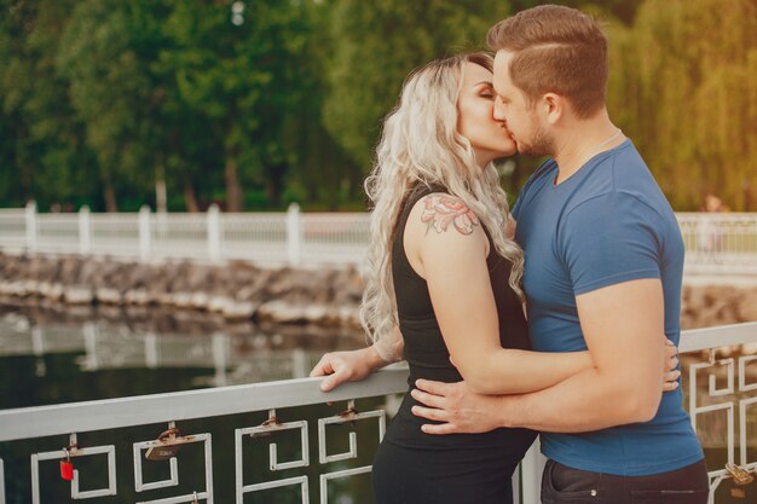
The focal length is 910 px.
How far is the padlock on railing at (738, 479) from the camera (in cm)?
274.2
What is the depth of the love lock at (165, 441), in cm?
202.9
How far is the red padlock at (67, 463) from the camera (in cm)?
192.8
